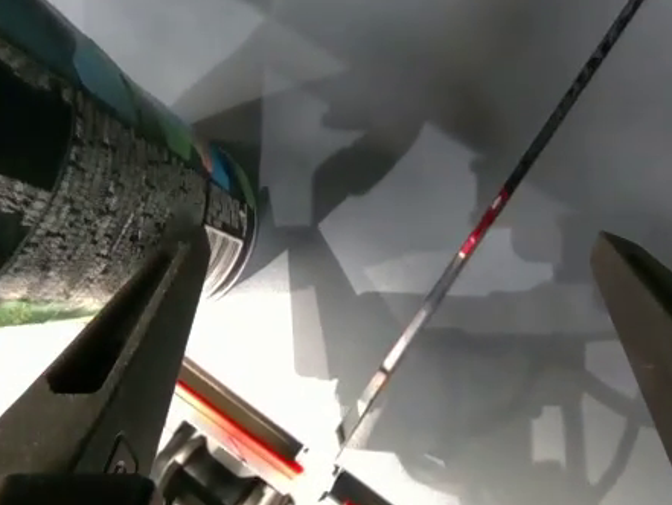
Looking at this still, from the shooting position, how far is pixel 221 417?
183mm

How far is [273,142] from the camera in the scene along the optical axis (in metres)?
0.19

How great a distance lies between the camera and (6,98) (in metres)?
0.08

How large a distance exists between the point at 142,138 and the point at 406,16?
0.409 ft

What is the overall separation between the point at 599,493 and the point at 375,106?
0.529ft

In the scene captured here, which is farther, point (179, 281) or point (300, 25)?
point (300, 25)

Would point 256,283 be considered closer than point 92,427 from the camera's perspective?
No

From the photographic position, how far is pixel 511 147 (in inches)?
7.15

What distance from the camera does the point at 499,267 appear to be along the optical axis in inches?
6.91

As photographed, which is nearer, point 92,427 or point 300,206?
point 92,427

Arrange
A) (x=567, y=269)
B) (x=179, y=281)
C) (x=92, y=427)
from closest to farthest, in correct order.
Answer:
(x=92, y=427), (x=179, y=281), (x=567, y=269)

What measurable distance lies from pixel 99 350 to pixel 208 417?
0.352 feet

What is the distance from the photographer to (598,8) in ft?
0.61

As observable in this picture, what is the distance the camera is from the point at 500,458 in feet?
0.56

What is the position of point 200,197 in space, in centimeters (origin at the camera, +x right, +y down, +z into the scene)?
(-3.8, -1.6, 14.6)

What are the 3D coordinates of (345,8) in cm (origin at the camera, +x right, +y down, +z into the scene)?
(0.4, -9.7, 20.0)

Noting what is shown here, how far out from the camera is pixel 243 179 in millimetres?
186

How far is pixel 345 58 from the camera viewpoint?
7.70 inches

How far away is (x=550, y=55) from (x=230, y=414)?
180 millimetres

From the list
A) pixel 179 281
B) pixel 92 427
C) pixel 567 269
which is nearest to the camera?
pixel 92 427

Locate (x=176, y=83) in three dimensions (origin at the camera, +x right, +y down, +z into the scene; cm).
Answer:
(-6.4, -6.8, 20.6)

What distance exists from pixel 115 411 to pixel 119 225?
50 millimetres
